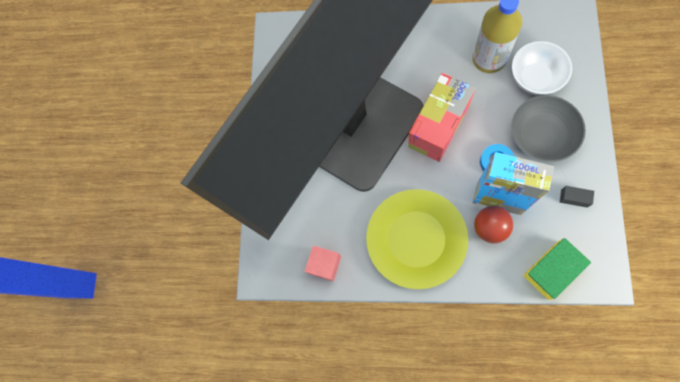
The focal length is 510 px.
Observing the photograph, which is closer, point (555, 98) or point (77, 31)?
point (555, 98)

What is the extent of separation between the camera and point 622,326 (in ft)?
5.289

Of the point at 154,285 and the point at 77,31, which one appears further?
the point at 77,31

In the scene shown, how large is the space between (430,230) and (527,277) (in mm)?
184

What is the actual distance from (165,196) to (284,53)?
148.1 cm

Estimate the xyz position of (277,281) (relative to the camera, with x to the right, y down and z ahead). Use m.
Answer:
(-0.116, 0.169, 0.939)

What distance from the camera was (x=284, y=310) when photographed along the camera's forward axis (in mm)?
1738

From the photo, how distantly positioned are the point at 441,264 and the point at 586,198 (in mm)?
279

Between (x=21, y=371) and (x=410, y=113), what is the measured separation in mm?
1686

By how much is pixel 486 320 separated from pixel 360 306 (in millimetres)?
416

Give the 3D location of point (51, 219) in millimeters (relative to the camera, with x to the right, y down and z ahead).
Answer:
(-1092, 108, 1917)

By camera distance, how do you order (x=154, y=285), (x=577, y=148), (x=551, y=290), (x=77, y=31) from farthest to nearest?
(x=77, y=31)
(x=154, y=285)
(x=577, y=148)
(x=551, y=290)

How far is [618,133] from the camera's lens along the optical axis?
5.806 feet

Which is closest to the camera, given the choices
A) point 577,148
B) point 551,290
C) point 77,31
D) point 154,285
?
point 551,290

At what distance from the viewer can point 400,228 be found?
936 millimetres

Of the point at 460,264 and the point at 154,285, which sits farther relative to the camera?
the point at 154,285

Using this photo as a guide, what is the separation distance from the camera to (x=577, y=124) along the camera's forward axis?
93.0cm

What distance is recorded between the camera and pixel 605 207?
0.910 m

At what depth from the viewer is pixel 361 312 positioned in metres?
1.709

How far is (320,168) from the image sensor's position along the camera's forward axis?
0.986 m

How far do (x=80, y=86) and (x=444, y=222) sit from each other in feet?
5.737

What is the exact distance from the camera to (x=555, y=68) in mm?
976

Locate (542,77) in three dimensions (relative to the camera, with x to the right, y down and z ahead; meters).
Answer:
(0.392, -0.220, 0.980)
